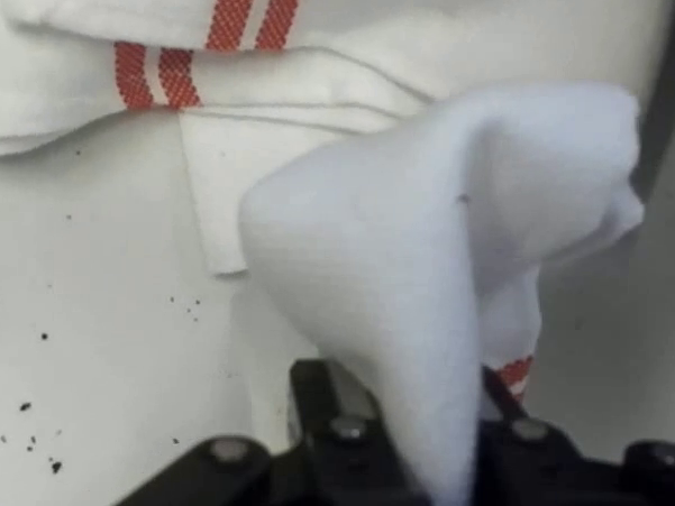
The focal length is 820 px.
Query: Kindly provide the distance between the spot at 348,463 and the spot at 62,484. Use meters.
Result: About 0.183m.
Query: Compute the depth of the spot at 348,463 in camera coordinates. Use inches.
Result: It's roughly 4.7in from the lens.
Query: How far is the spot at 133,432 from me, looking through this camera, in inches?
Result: I'd estimate 10.5in.
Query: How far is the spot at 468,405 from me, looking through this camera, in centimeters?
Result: About 13.8cm.
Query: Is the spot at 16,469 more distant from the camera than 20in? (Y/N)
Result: N
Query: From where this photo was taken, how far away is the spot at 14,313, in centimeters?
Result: About 26.4cm from the camera.
